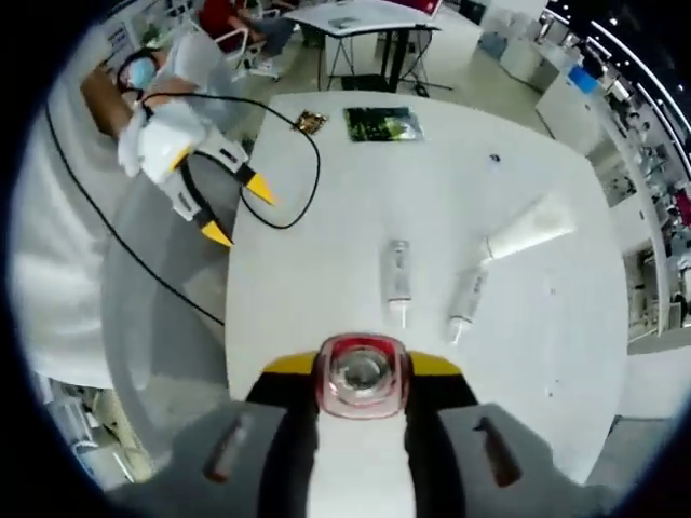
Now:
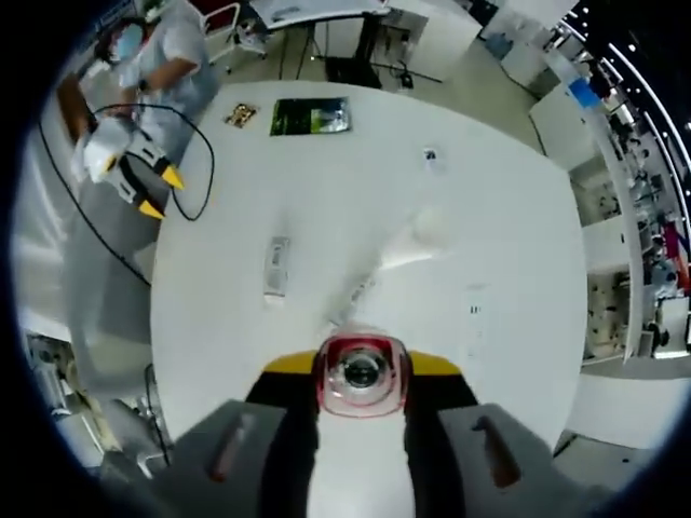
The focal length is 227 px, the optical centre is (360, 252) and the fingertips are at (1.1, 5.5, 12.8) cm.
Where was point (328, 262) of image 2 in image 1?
[441, 261]
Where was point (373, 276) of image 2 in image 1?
[482, 269]
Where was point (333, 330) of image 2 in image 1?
[459, 327]
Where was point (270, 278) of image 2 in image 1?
[397, 283]
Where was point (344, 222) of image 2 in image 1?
[446, 222]
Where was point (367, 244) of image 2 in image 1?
[468, 242]
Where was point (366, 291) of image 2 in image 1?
[482, 283]
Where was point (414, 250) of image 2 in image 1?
[535, 235]
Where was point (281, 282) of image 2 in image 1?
[409, 284]
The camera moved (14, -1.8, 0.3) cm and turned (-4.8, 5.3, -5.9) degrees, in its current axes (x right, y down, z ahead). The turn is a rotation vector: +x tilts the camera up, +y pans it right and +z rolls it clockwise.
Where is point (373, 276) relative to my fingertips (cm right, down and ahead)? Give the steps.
In image 1: (482, 269)
Lens distortion: too large to triangulate
Depth by eye ≈ 34.9 cm
Right of the camera = (x - centre x) * depth / focal length = (373 - 360) * 34.9 / 227 = 2.0 cm
Down from the camera = (y - centre y) * depth / focal length = (276 - 252) * 34.9 / 227 = 3.7 cm
Offset = (right, down, depth) - fingertips = (2.0, 3.7, 34.9) - (1.1, 5.5, 12.8) = (0.9, -1.8, 22.1) cm
Would the fingertips close on that exact spot? no
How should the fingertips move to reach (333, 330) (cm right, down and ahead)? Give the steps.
In image 1: (459, 327)
Lens distortion: too large to triangulate
Depth by eye ≈ 31.3 cm
Right of the camera ≈ -3.9 cm
Down from the camera ≈ 11.2 cm
Offset = (right, down, depth) - fingertips = (-3.9, 11.2, 31.3) - (1.1, 5.5, 12.8) = (-5.0, 5.7, 18.5) cm
Would the fingertips close on that exact spot? no
